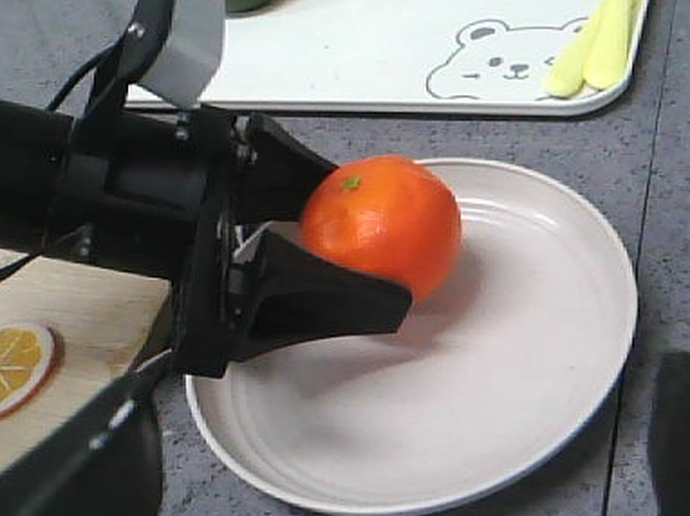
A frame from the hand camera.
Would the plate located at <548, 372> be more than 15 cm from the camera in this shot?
yes
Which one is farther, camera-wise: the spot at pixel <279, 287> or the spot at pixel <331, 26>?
the spot at pixel <331, 26>
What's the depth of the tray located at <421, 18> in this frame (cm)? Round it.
approx. 61 cm
